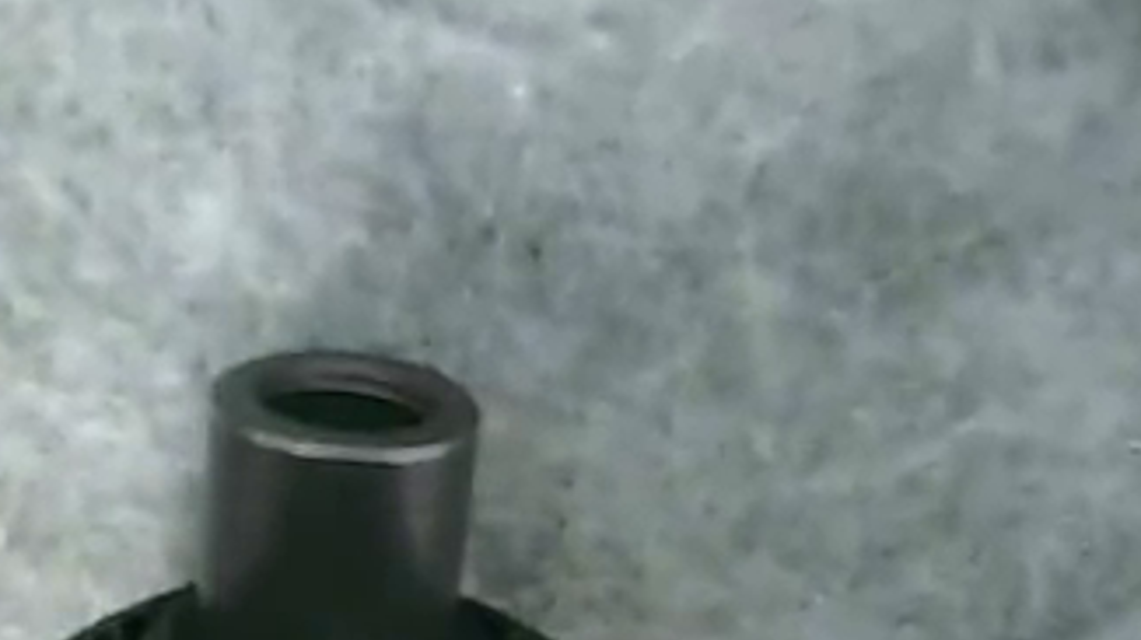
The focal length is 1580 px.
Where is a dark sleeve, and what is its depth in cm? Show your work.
Position in the image: (330, 543)
Opposite edges: (199, 619), (455, 621)
Span in the image = sqrt((455 - 199)^2 + (621 - 619)^2) = 256 px
True span: about 1.7 cm
Depth = focal length * true span / span in the image = 1580 * 1.7 / 256 = 10.5 cm
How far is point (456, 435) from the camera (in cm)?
10.2
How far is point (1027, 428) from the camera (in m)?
0.118
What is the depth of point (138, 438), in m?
0.118
